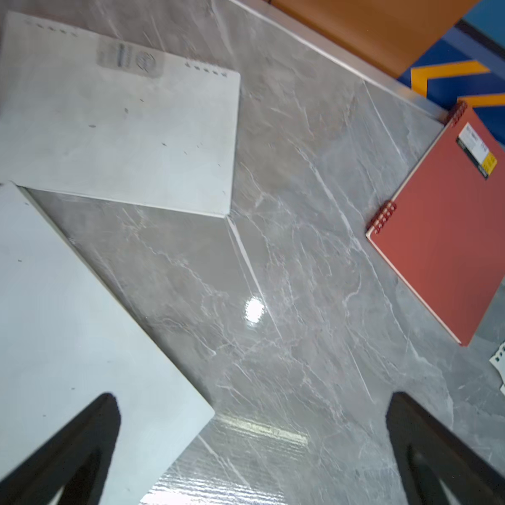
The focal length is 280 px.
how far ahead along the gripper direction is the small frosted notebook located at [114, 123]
It's 234 millimetres.
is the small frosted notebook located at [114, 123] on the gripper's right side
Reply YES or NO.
NO.
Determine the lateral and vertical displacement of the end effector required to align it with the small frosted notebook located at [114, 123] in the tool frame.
You'd move 136 millimetres to the left and 66 millimetres up.
